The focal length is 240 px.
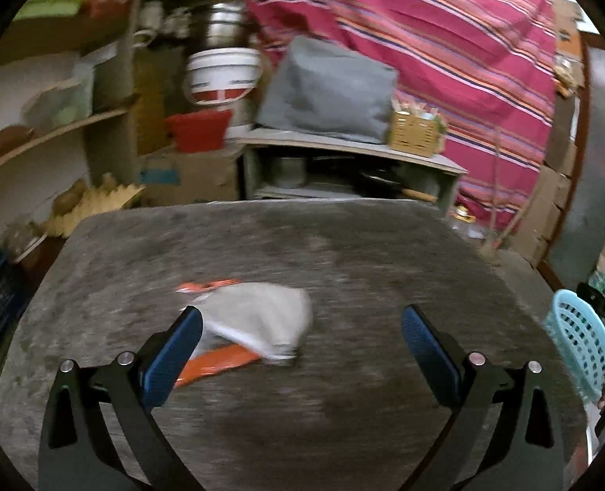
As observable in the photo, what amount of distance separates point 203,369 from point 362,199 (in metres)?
0.402

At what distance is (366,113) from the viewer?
2.274 feet

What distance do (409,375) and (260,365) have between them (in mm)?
132

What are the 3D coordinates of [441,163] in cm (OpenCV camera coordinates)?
(46.2, -27.0, 68.1)

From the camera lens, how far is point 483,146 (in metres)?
0.970

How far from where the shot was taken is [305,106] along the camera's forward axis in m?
0.748

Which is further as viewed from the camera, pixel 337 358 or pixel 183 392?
pixel 337 358

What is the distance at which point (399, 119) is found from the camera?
2.161 feet

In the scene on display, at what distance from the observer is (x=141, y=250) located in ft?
0.950

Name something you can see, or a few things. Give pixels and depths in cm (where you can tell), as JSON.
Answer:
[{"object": "grey-white crumpled wrapper", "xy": [261, 316], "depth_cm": 18.9}, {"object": "basket", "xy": [579, 336]}, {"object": "white bucket", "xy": [221, 76], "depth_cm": 69.3}, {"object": "grey stone table", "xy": [339, 257], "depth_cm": 31.5}]

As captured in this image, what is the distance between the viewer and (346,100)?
68.1 centimetres

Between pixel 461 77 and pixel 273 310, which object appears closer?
pixel 273 310

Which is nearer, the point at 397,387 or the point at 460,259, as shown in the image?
the point at 397,387

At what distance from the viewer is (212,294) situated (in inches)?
7.59

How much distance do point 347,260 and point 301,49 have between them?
768 mm

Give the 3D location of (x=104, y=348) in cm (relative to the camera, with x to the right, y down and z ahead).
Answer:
(-19.7, 10.5, 16.6)

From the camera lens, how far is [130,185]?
24.65 inches

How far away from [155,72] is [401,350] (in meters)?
1.029
